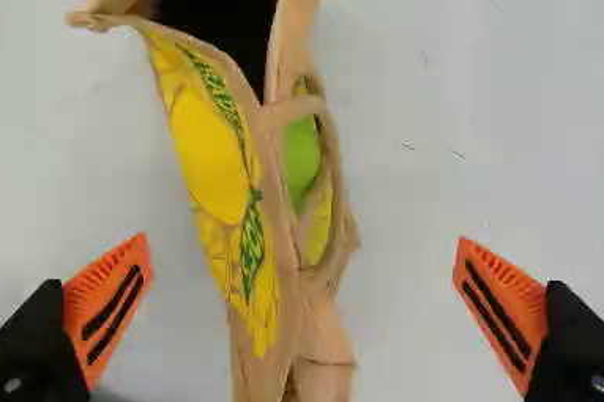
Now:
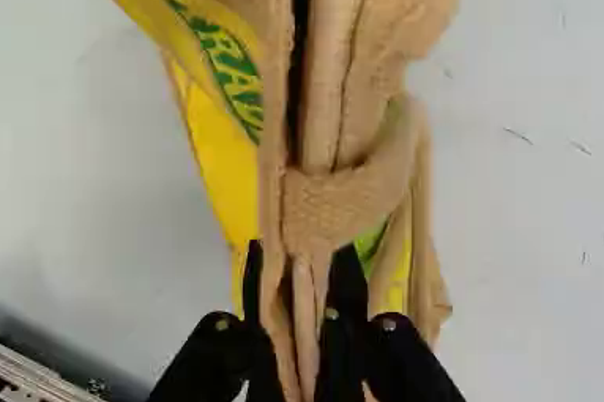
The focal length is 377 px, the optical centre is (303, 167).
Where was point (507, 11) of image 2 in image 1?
[384, 55]
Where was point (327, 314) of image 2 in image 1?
moved
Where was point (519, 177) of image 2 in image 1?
[414, 179]
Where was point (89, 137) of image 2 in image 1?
[63, 169]
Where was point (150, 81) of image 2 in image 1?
[114, 121]
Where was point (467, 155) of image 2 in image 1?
[370, 164]
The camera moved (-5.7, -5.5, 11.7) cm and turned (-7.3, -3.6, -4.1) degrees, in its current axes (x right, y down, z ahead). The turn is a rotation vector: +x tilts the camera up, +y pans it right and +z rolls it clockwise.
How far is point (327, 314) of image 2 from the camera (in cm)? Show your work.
Same point in image 1: it moved, so can't triangulate
Depth ≈ 12.8 cm
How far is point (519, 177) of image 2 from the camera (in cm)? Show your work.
Same point in image 1: (414, 179)
Lens distortion: small
Corrected for the turn = (414, 179) rotated by (7.3, 3.6, 4.1) degrees = (441, 140)
Shift in x = 441 - 519 = -78 px
Pixels from centre = 441 - 303 = 138 px
Depth = (focal length * move right - pixels from centre * move ahead) / shift = (377 * (-5.7) - 138 * 11.7) / (-78) = (-2148.9 - 1614.6) / (-78) = -3763.5 / (-78) = 48.2 cm
